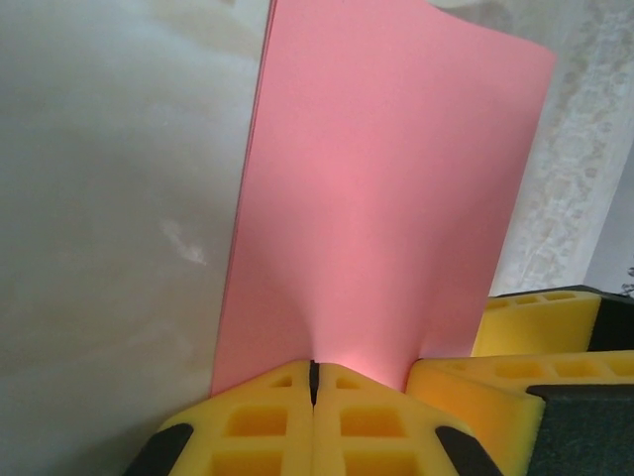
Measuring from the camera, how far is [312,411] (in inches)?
2.70

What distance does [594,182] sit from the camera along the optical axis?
32.5cm

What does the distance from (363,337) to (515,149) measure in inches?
2.91

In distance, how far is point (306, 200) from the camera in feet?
0.254

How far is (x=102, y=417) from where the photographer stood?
59 mm

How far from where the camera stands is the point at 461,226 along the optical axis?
0.377 feet

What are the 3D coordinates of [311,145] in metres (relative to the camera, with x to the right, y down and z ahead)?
(0.000, -0.018, 0.074)

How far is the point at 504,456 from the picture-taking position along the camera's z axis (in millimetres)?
84

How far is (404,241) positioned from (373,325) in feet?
0.079

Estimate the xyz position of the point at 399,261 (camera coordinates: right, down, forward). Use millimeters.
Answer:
(24, 5, 103)

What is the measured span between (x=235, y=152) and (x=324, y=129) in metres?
0.021

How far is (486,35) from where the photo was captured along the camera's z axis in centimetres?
9.5

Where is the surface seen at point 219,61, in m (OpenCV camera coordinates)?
(-0.013, -0.026, 0.056)

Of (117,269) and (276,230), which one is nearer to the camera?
(117,269)

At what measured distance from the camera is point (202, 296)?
66 mm

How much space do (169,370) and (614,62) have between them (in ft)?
1.006

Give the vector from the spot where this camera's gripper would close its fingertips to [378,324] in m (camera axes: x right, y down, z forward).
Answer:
(0.018, -0.012, 0.012)

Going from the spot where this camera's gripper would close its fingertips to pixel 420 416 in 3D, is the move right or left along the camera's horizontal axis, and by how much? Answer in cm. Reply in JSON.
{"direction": "right", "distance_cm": 1.8}

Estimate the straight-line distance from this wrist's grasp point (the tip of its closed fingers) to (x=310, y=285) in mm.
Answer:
26

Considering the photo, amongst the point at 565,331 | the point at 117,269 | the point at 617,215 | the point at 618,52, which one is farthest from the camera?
the point at 617,215

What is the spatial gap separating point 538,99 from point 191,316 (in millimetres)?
114

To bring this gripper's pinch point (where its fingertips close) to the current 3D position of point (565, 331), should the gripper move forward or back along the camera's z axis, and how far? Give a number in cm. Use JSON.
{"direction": "forward", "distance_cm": 4.9}

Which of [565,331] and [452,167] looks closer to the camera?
[452,167]

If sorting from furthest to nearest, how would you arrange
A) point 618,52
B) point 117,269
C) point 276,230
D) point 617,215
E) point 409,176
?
1. point 617,215
2. point 618,52
3. point 409,176
4. point 276,230
5. point 117,269

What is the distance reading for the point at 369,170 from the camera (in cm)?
8.7

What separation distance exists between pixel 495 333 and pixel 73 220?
14.7 centimetres

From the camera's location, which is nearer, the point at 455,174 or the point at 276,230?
the point at 276,230
